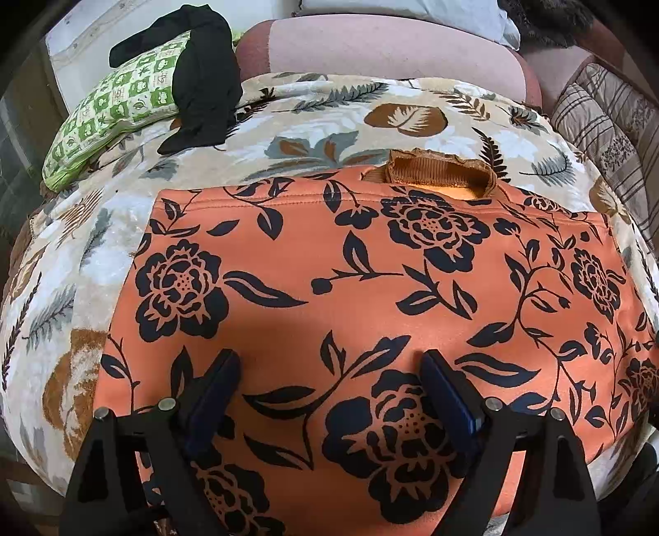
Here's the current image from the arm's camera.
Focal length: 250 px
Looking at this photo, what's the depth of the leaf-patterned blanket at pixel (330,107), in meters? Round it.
Close to 0.33 metres.
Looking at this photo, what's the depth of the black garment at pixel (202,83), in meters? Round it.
Close to 0.29 metres.
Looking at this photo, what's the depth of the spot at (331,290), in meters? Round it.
Close to 0.13 metres.
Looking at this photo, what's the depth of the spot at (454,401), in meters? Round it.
Close to 0.07 metres.
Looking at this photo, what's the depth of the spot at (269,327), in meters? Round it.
Close to 0.12 metres.
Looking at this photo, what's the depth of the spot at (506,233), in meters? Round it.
Close to 0.15 metres.
